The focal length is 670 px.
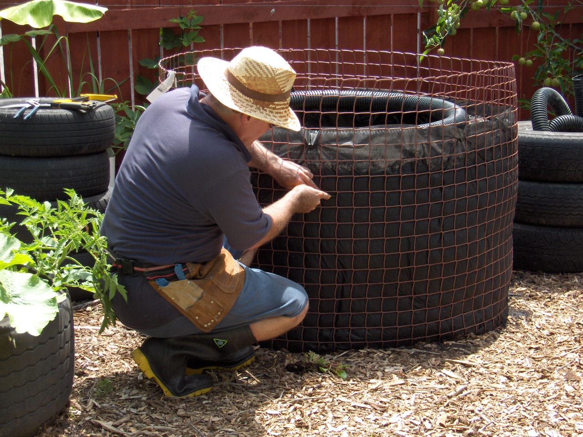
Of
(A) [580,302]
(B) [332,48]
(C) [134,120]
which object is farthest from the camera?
(B) [332,48]

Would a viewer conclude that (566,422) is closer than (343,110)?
Yes

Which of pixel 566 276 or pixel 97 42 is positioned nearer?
pixel 566 276

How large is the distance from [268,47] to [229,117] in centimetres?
390

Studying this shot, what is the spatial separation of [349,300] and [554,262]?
182cm

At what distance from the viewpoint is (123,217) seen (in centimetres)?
263

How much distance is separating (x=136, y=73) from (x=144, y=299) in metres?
3.59

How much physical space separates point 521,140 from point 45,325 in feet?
10.3

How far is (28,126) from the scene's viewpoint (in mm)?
3594

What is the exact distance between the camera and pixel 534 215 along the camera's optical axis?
426 cm

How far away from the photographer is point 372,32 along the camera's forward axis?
6609mm

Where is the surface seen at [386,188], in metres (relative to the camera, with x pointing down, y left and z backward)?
(-0.14, -0.43, -3.04)

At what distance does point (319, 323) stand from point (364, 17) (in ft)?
13.8

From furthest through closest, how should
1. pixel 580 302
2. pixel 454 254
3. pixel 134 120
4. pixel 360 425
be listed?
1. pixel 134 120
2. pixel 580 302
3. pixel 454 254
4. pixel 360 425

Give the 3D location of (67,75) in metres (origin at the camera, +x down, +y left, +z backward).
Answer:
(-1.18, 1.84, -5.48)

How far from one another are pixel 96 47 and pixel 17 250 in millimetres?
3629

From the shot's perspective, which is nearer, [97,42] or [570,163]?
[570,163]

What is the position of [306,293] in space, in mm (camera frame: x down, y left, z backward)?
(343, -69, -3033)

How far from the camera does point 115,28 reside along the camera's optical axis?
5.54 m

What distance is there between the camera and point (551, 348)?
335 cm

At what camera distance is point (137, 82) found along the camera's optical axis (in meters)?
5.75

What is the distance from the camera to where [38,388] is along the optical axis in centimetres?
237

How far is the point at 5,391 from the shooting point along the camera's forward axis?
89.7 inches
